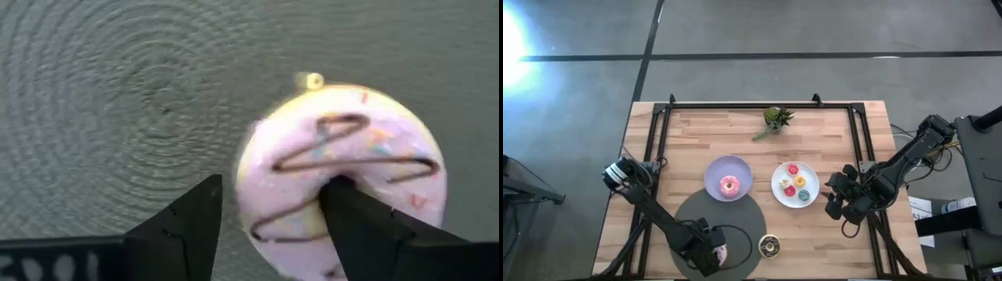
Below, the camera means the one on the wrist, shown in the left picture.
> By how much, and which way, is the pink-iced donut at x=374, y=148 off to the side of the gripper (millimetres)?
right 37
